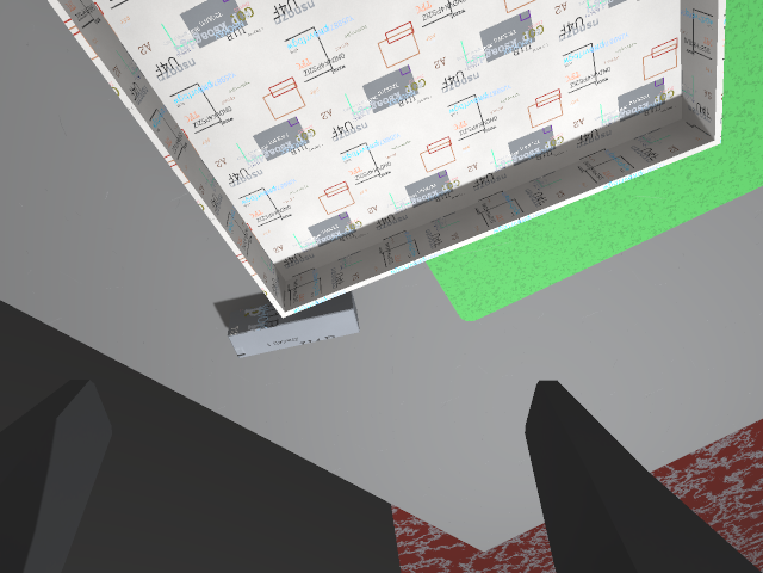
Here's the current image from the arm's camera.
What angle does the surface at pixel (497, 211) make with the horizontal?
90 degrees
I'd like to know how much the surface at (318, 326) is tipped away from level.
0 degrees
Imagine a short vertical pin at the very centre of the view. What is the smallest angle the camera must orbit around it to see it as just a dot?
39 degrees
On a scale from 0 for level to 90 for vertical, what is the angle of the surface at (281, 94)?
0 degrees
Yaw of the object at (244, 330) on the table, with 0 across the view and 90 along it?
10 degrees
